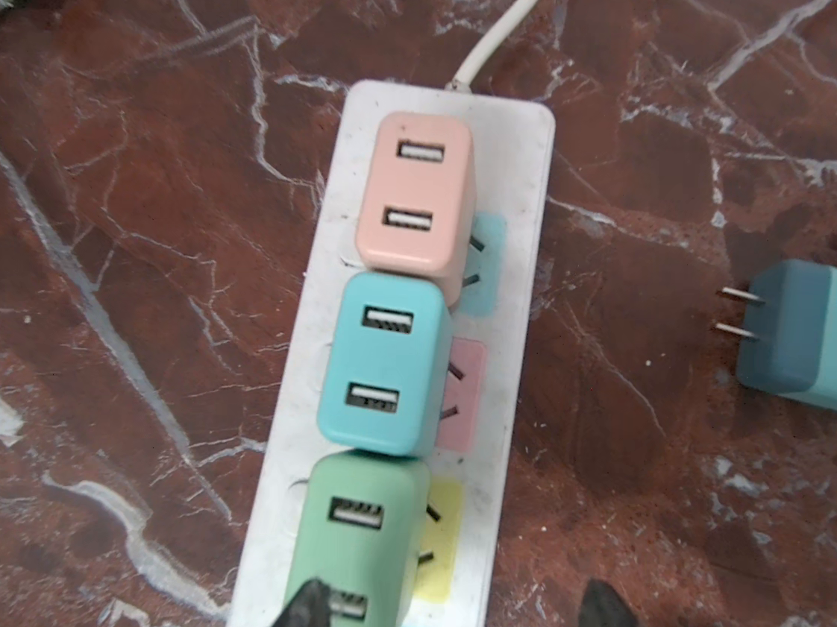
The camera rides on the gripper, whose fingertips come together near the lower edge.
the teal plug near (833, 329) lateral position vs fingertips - Right: 12.5 centimeters.
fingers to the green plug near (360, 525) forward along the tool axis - 2.1 centimeters.
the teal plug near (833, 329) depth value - 16.6 centimeters.
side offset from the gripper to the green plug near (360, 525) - Left: 2.1 centimeters.
